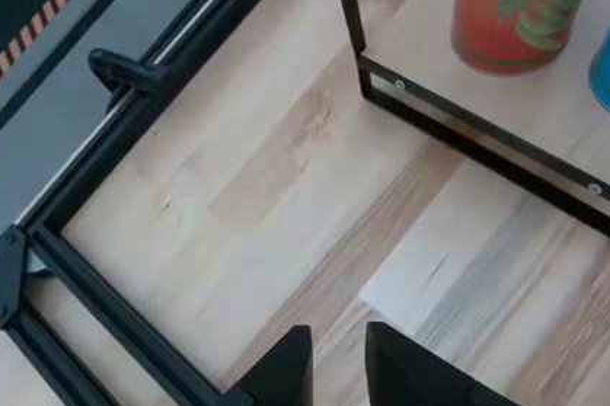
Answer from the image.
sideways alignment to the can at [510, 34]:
10.3 cm right.
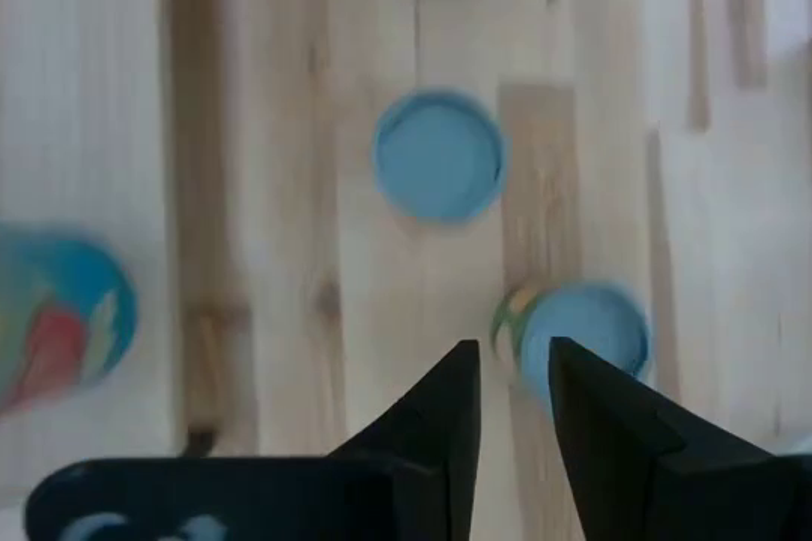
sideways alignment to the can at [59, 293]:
14.1 cm left.
